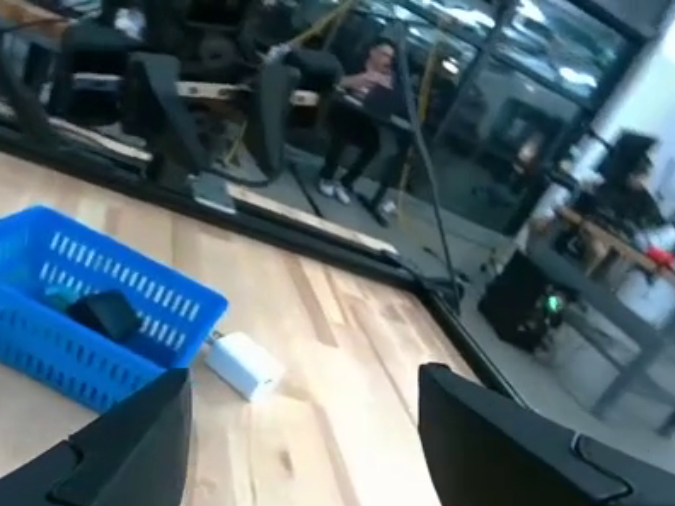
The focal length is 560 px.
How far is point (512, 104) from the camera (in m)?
4.731
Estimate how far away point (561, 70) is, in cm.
464.1
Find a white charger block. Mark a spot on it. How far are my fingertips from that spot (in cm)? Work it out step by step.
Where the fingertips would meet: pixel (319, 396), depth ~ 10.9 cm
White charger block: pixel (242, 363), depth ~ 40.0 cm
Ahead = object depth - fingertip depth = 40.0 - 10.9 = 29.1 cm
Right of the fingertips ~ -2.7 cm
Down from the fingertips ~ 2.6 cm
Distance = sqrt(ahead**2 + right**2 + down**2) = sqrt(29.1**2 + (-2.7)**2 + 2.6**2) = 29.3 cm
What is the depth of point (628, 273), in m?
3.302
